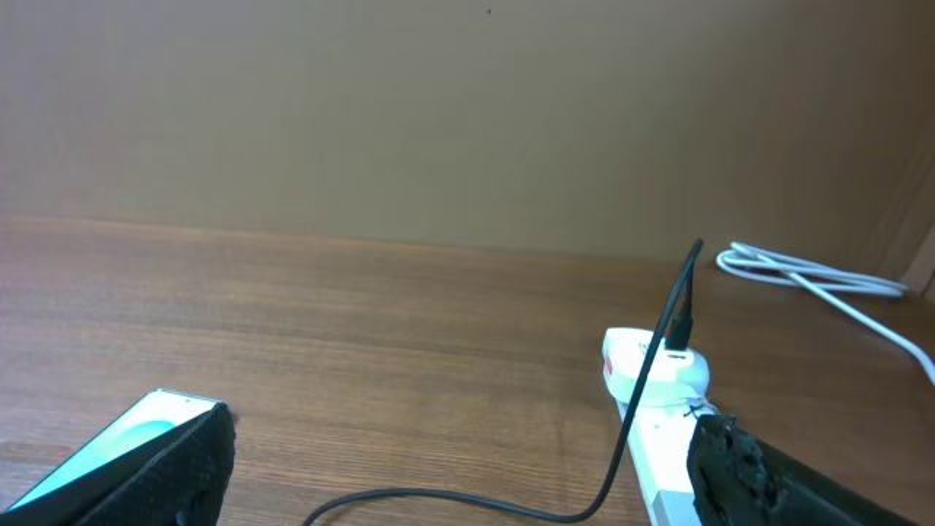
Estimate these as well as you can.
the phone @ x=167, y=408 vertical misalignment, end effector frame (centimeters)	down 16.4
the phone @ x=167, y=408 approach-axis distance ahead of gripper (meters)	0.189
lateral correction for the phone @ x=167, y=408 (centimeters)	left 21.3
